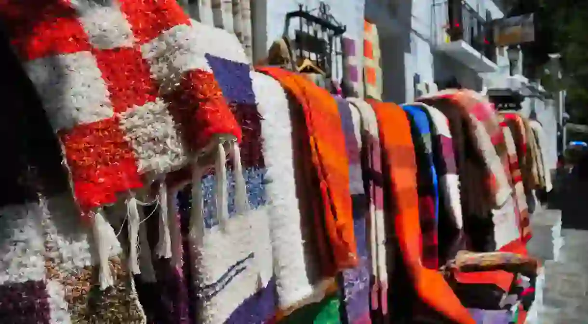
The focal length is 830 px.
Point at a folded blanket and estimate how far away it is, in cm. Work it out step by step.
Location: (375, 205)
Endpoints: (366, 102), (382, 315)
Size in the image = √((382 − 366)² + (315 − 102)²) = 214 px
Real size ≈ 81.9 cm
Distance = focal length × real size ÷ size in the image = 830 × 81.9 ÷ 214 = 317.6 cm
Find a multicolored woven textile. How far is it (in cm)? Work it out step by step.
Location: (283, 196)
Endpoints: (267, 76), (296, 302)
Size in the image = √((296 − 267)² + (302 − 76)²) = 228 px
Real size ≈ 73.1 cm
Distance = focal length × real size ÷ size in the image = 830 × 73.1 ÷ 228 = 266.1 cm
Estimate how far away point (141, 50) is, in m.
2.128
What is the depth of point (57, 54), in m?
2.007
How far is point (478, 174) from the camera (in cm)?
389.3
